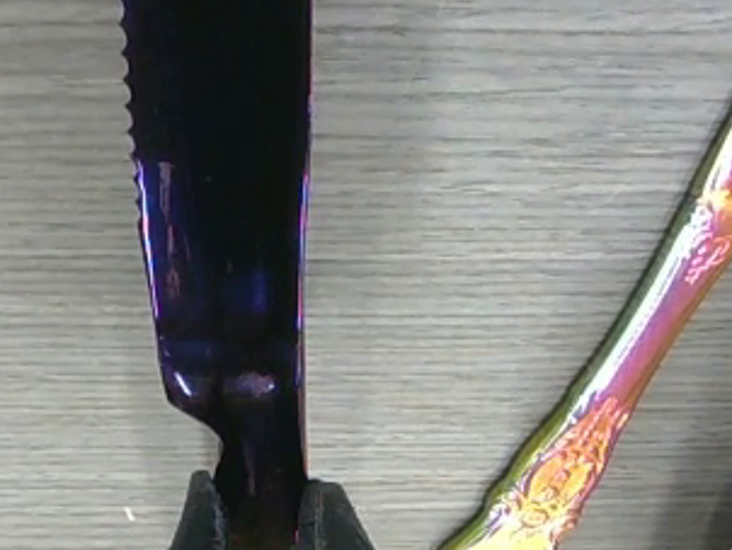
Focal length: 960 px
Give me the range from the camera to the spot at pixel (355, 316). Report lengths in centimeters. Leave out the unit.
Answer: 17.7
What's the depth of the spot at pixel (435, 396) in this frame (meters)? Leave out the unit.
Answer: 0.188
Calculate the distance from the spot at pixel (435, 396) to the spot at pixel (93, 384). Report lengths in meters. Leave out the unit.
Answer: 0.066
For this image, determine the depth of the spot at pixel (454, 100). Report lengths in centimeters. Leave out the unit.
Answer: 16.0
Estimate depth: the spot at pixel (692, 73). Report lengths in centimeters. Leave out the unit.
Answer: 16.3
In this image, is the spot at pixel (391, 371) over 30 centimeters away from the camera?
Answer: no
